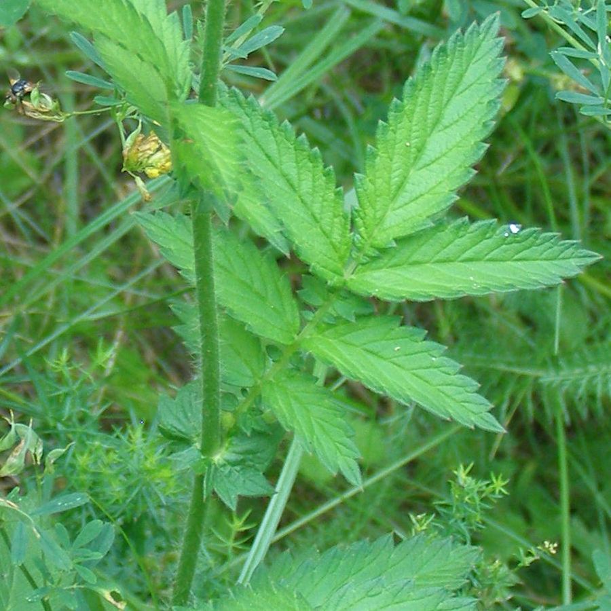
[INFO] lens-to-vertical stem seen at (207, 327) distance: 26 cm
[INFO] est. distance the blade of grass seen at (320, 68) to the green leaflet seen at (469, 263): 13 cm
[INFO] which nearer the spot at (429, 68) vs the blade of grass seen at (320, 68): The spot at (429, 68)
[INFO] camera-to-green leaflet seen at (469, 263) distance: 28 cm
